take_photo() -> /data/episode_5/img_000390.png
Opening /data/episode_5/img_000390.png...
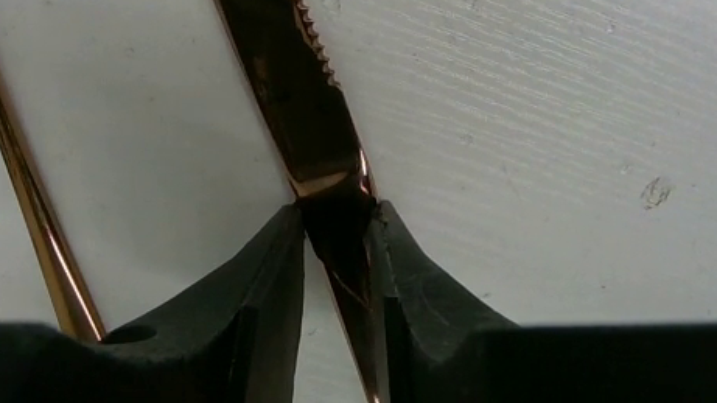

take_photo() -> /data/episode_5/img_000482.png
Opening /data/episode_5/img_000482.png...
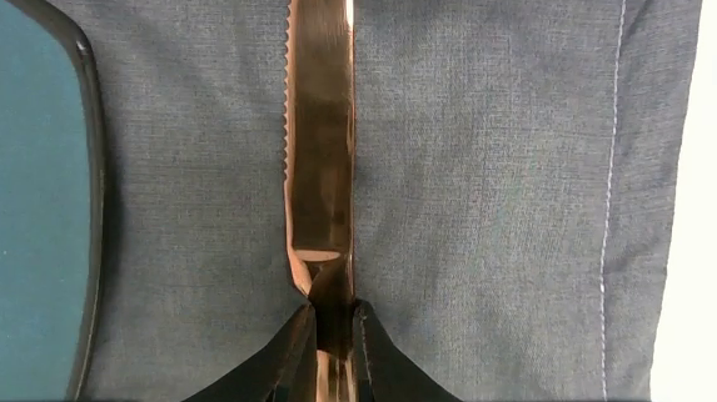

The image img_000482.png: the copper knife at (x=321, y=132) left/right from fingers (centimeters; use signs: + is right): -0.3
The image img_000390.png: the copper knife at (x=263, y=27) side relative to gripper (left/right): left
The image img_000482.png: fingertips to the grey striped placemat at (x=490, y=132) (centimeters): 6.8
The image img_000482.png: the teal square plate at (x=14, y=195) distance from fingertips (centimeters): 9.3
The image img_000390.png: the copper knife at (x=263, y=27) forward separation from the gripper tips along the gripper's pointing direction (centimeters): 2.4
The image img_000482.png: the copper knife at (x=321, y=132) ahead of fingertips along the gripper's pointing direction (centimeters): 2.4
